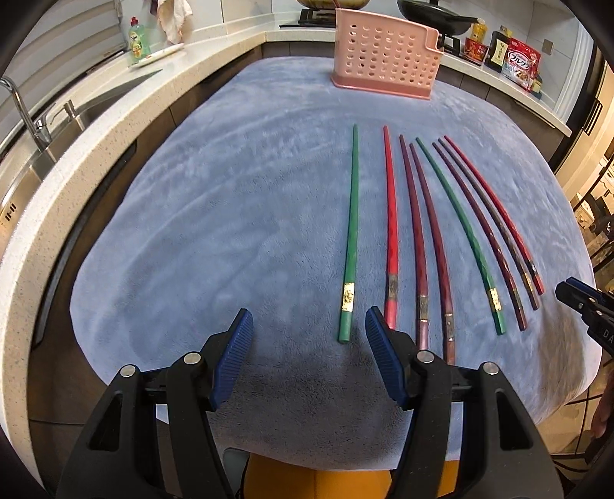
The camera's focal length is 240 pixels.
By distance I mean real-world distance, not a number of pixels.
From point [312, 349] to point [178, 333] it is 0.093 m.
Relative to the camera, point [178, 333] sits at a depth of 0.139 m.
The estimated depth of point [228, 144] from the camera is 0.236 m.
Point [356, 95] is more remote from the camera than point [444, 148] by 0.063 m.
